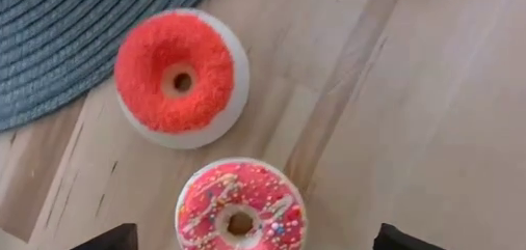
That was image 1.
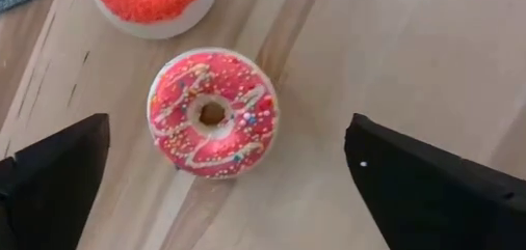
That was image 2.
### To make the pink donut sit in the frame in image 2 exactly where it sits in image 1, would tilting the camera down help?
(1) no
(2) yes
(1) no

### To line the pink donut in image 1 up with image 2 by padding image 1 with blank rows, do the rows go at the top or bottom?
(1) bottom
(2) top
(1) bottom

